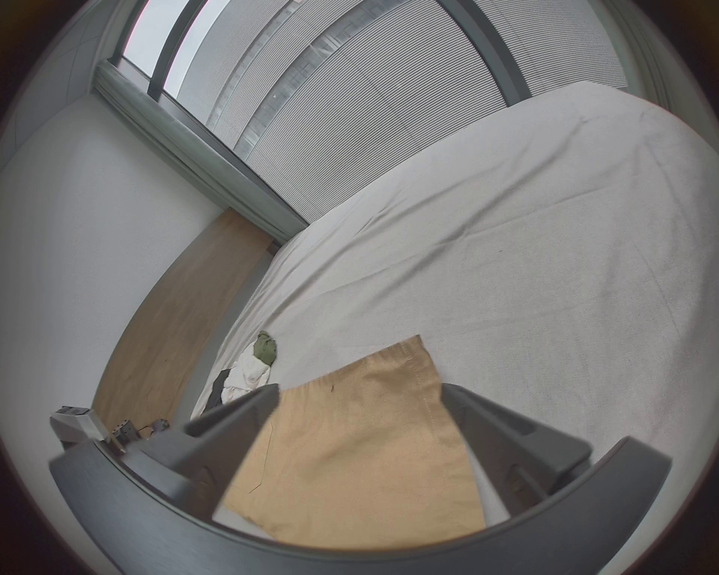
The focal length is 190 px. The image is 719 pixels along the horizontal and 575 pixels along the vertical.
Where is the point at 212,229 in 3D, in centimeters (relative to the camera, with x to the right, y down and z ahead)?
(-90.5, -36.2, 99.4)

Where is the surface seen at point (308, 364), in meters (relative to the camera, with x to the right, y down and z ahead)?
(-0.092, 0.141, 0.338)

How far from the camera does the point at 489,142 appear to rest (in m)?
0.376

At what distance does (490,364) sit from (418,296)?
0.430 ft

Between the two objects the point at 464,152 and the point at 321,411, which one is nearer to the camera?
the point at 321,411

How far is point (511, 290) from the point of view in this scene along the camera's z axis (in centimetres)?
17.6

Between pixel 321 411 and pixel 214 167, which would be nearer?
pixel 321 411

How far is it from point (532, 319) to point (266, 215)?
1.333 m

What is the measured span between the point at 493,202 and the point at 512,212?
0.047 m

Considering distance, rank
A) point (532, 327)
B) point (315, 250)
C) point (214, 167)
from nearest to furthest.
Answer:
point (532, 327) → point (315, 250) → point (214, 167)

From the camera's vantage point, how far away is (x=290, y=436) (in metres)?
0.213

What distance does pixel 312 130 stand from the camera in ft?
2.664

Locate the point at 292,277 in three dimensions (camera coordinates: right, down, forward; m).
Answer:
(-0.253, -0.043, 0.716)

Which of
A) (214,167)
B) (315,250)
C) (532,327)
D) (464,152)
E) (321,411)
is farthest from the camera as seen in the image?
(214,167)

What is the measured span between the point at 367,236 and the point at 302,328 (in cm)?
27.6

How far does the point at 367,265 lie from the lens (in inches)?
15.76

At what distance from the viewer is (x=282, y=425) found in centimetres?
23.8

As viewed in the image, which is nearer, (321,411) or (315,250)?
(321,411)

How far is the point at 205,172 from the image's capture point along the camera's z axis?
2.863 feet

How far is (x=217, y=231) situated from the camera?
1016 mm

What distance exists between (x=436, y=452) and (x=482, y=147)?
2.062 feet

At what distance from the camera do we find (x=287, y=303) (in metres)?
0.572

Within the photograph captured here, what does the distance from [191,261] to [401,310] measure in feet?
3.812
